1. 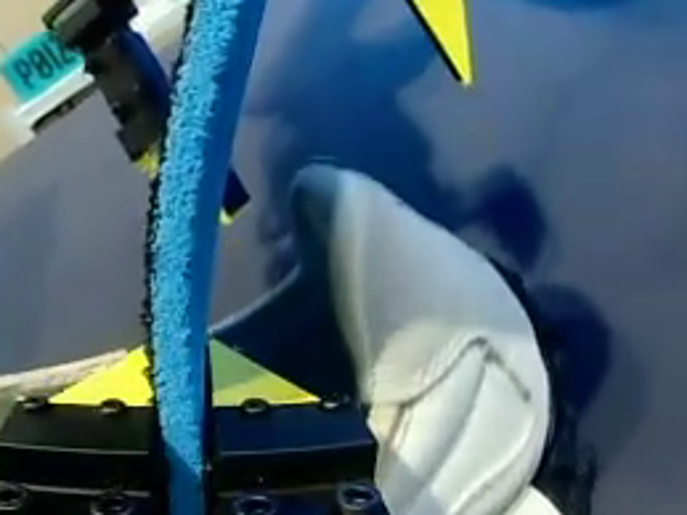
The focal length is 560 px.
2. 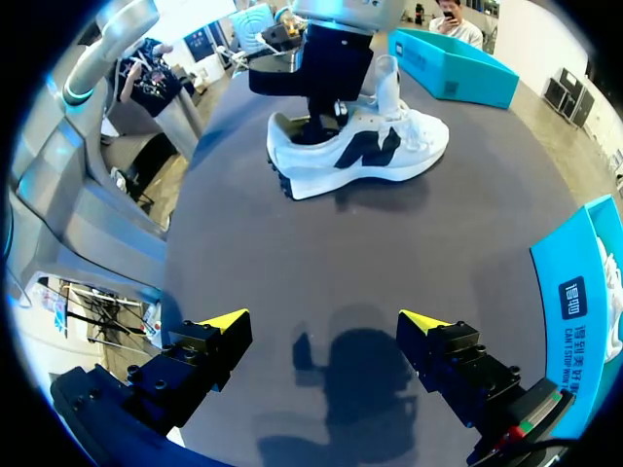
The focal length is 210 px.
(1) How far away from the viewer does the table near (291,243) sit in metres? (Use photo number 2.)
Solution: About 0.276 metres.
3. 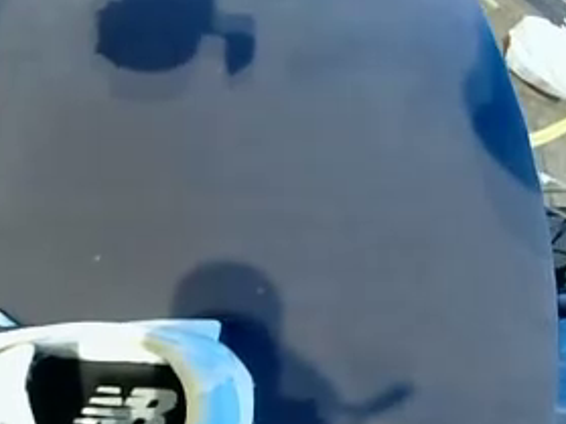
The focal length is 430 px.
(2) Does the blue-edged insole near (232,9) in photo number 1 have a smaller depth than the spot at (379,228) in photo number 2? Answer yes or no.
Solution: Yes.
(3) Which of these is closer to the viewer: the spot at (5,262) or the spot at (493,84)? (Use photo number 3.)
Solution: The spot at (5,262).
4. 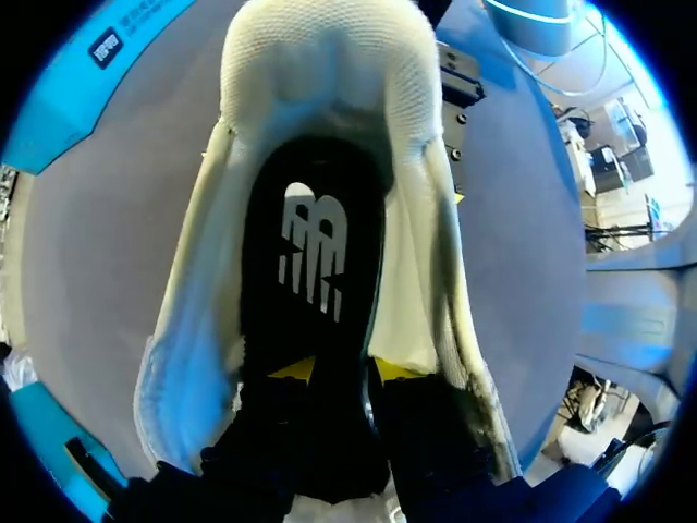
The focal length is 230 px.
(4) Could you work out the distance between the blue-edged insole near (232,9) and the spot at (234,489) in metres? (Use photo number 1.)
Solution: About 0.069 metres.
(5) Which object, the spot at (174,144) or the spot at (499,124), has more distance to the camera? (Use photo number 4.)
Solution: The spot at (499,124).
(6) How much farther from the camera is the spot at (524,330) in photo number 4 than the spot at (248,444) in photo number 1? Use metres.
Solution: 0.077 metres.
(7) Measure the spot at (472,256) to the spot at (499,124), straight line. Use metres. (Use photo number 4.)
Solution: About 0.153 metres.
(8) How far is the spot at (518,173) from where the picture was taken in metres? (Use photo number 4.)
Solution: About 0.163 metres.
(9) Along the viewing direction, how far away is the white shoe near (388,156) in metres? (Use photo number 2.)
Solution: About 0.252 metres.
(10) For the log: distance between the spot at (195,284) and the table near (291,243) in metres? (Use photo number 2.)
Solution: About 0.176 metres.
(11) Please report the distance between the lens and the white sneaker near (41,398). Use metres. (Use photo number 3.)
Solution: About 0.191 metres.
